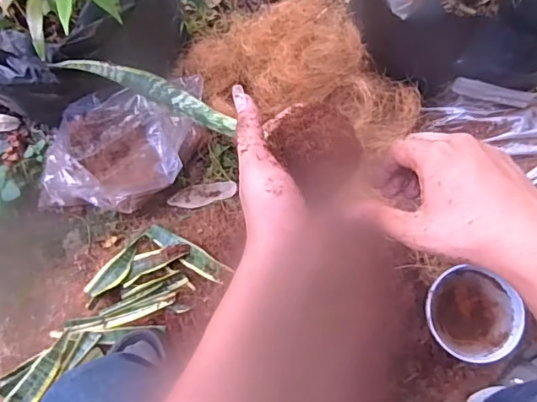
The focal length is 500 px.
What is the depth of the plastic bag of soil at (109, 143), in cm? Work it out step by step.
Endpoints: (48, 147), (195, 147)
True size ≈ 24.8 cm
Size in pixels = 195 - 48 = 147 px
Distance from the camera = focal length · true size / size in pixels = 500 · 24.8 / 147 = 84.4 cm
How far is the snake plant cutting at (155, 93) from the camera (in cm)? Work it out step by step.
Endpoints: (52, 64), (235, 135)
True size ≈ 15.6 cm
Size in pixels = √((235 - 52)² + (135 - 64)²) = 196 px
Distance from the camera = focal length · true size / size in pixels = 500 · 15.6 / 196 = 39.8 cm
